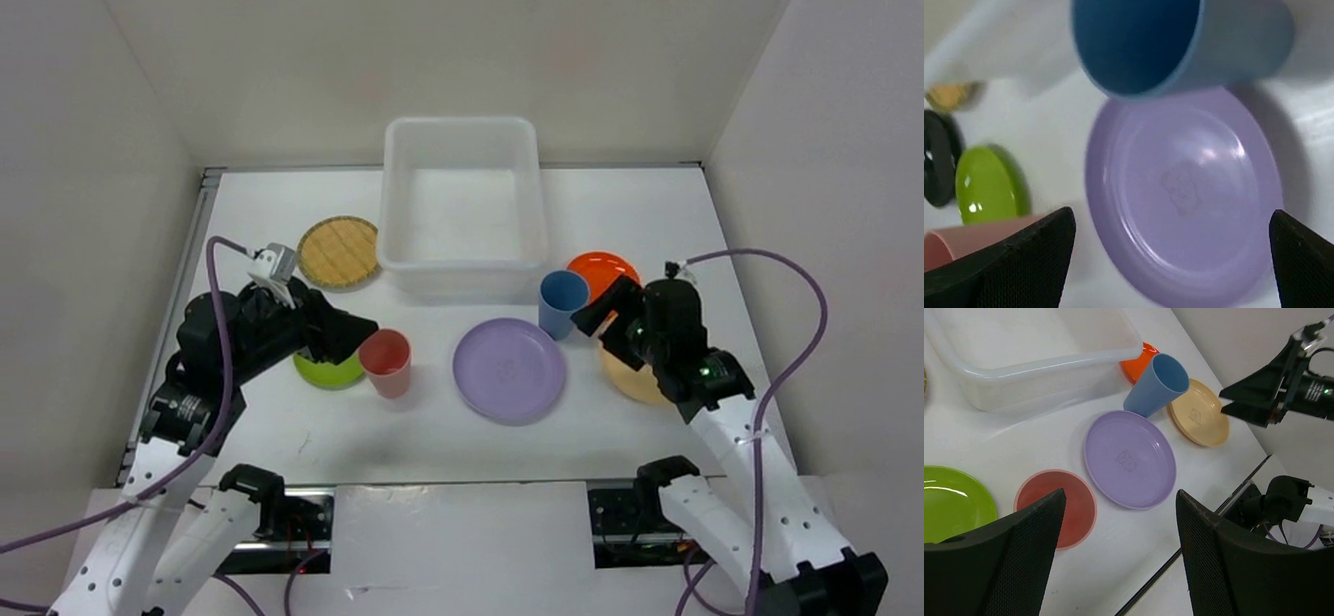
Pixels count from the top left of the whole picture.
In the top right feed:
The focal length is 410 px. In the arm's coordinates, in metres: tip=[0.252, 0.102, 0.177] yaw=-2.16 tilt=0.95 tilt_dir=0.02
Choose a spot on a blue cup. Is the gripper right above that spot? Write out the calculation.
Blue cup: pixel (1167, 6)
Where the gripper would land: (1327, 168)
Offset right in the image ≈ -0.078 m
Offset up in the image ≈ 0.102 m
Image right, in the arm's axes = (cos(yaw), sin(yaw)) = (cos(-2.16), sin(-2.16)) = (-0.556, -0.831)
Image up, in the arm's axes = (-sin(yaw), cos(yaw)) = (0.831, -0.556)
Move = offset right × image right + offset up × image up = -0.078 × (-0.556, -0.831) + 0.102 × (0.831, -0.556) = (0.128, 0.008) m
Target = tip + move = (0.252, 0.102) + (0.128, 0.008) = (0.380, 0.110) m
Length of the move = √(0.128² + 0.008²) = 0.128 m
Lined up (within 0.02 m)? 0.128 ≥ 0.02, so no
